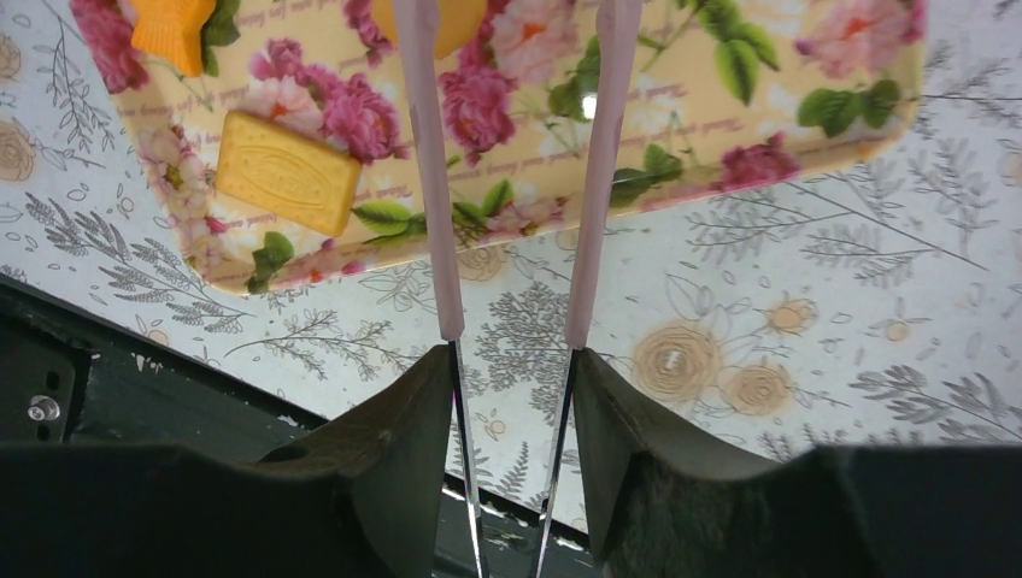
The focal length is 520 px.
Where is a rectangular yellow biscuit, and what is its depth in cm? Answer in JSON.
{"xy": [282, 171], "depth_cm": 21.2}
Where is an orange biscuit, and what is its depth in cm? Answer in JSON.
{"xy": [164, 29], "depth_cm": 19.3}
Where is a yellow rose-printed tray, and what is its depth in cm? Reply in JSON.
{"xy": [771, 96], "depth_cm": 19.9}
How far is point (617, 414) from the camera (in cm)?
9.2
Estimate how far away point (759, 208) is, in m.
0.216
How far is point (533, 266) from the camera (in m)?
0.231
